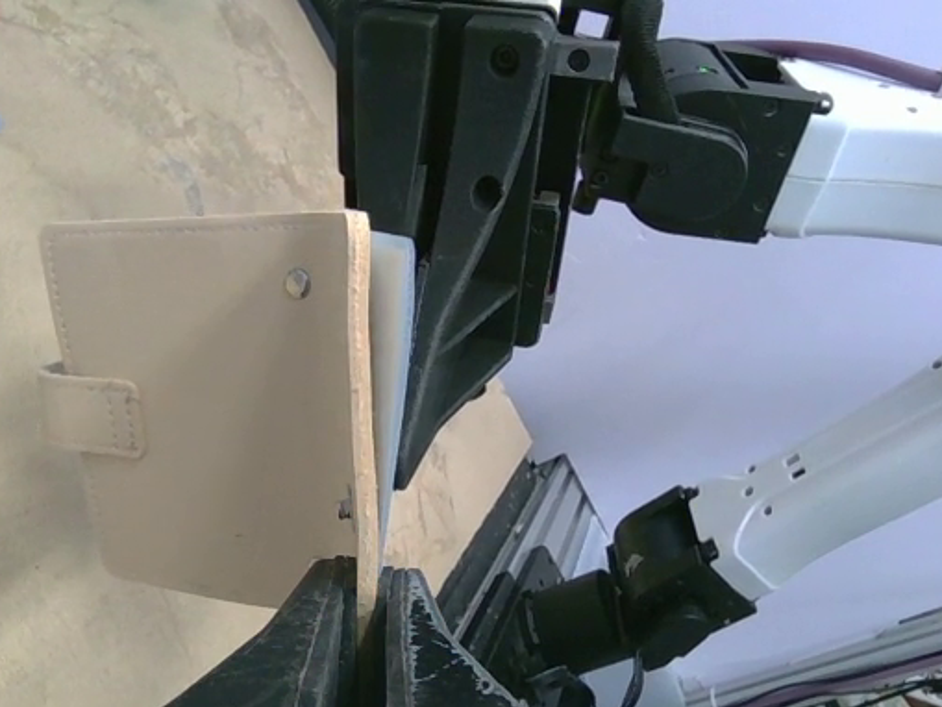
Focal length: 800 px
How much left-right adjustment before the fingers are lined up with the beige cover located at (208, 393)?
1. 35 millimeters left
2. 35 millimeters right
1.
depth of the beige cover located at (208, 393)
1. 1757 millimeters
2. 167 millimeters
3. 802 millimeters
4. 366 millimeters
2.
